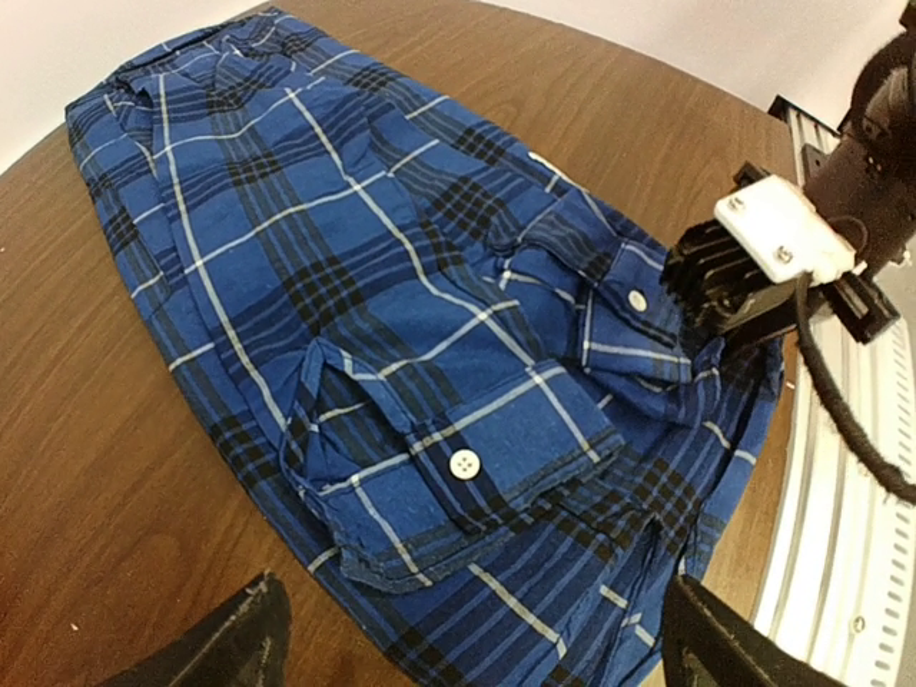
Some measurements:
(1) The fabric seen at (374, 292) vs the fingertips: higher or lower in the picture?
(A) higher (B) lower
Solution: A
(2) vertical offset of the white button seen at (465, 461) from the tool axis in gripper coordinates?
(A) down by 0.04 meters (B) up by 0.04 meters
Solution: A
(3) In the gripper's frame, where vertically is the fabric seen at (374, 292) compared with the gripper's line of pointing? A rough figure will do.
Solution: Up by 0.02 meters.
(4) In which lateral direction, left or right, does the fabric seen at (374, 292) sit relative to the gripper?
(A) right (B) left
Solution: B
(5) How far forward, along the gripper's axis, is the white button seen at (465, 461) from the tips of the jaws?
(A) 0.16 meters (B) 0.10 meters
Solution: B
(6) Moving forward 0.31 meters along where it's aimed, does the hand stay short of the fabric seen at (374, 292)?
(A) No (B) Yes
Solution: A
